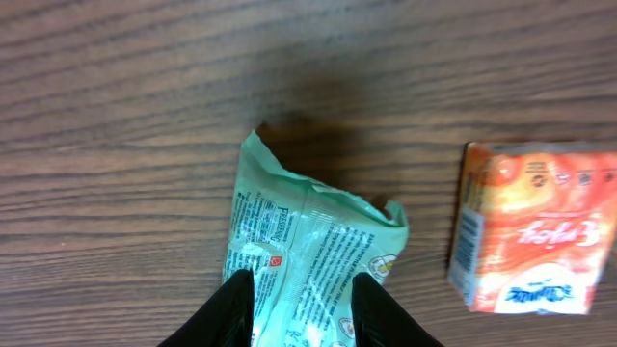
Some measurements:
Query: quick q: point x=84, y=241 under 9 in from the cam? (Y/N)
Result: Y.
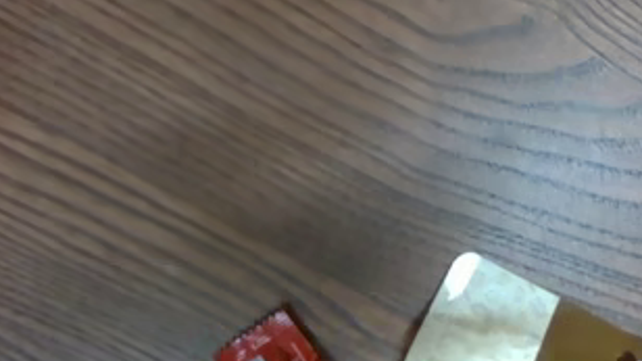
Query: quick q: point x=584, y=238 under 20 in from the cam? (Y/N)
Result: Y.
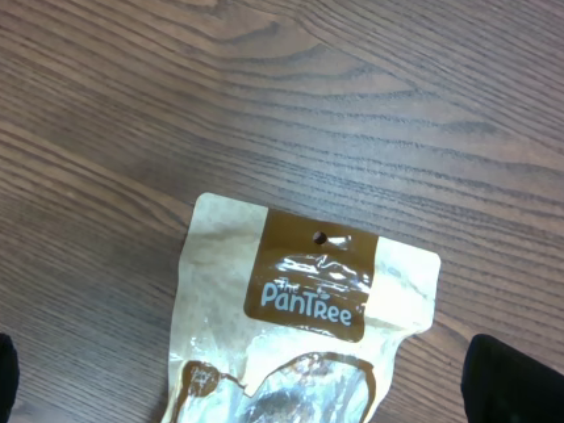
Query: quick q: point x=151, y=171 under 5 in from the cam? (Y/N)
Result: N.
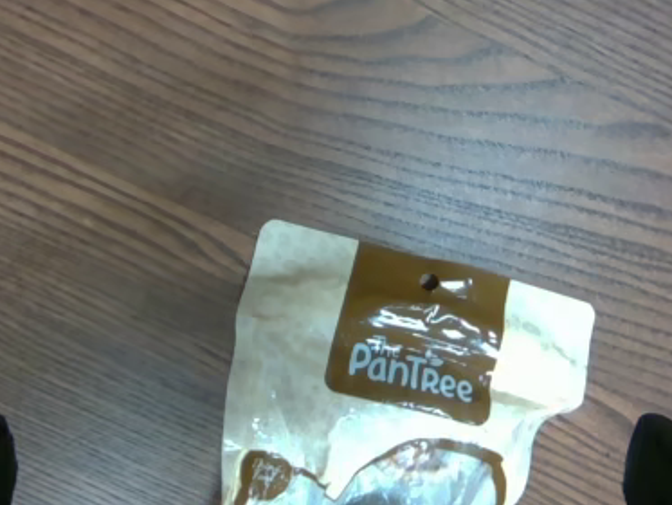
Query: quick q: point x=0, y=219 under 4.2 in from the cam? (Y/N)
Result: N.
